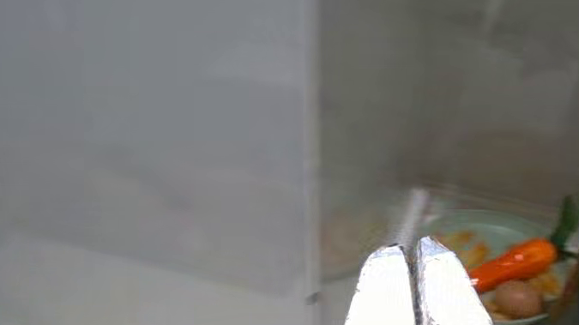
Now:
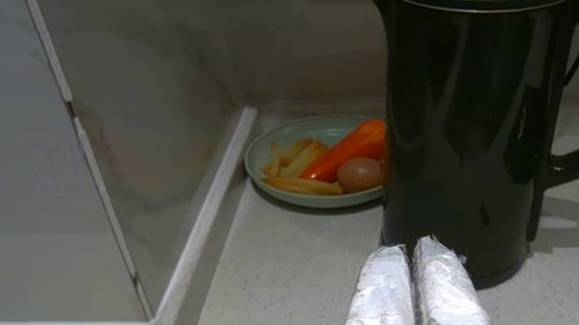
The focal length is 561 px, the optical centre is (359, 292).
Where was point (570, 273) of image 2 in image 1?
out of view
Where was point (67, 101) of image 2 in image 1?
[312, 289]
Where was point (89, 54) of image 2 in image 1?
[335, 242]
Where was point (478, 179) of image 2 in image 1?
out of view
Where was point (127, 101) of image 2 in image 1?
[347, 260]
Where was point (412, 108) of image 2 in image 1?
out of view
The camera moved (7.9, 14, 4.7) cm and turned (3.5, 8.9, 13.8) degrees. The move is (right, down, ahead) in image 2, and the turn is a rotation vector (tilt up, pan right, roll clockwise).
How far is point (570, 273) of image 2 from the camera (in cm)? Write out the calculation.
Match in image 1: out of view, so can't triangulate
Estimated depth ≈ 51.8 cm
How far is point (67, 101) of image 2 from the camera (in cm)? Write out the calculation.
Match in image 1: (312, 289)
Lens distortion: small
Without the rotation = (312, 289) rotated by (-3.5, -8.9, -13.8) degrees = (228, 346)
Disparity in y = 346 − 101 = 245 px
Pixels from centre = 346 − 292 = 54 px
Depth = (focal length × move down − pixels from centre × move ahead) ÷ disparity = (561 × 14 − 54 × 4.7) ÷ 245 = (7854 − 253.8) ÷ 245 = 7600.2 ÷ 245 = 31.0 cm
